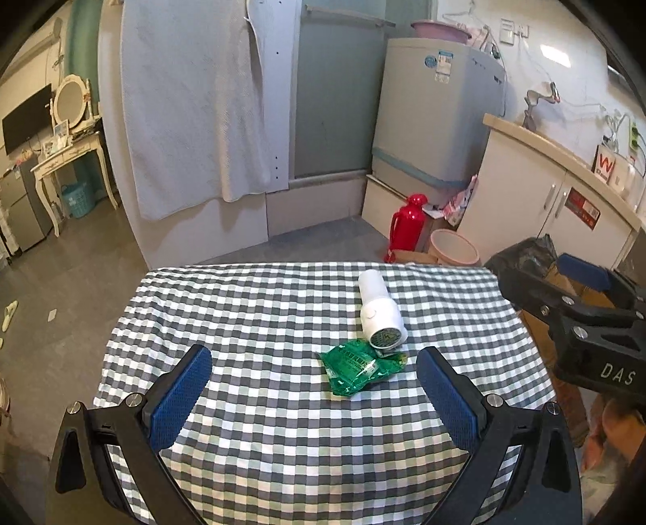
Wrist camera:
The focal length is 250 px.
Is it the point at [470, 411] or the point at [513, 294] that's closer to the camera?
point at [470, 411]
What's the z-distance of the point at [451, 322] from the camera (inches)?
11.1
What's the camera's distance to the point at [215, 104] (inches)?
26.1
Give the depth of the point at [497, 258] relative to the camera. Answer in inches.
29.2
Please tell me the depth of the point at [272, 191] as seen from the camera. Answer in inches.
43.5
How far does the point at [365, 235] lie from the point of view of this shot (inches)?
52.3
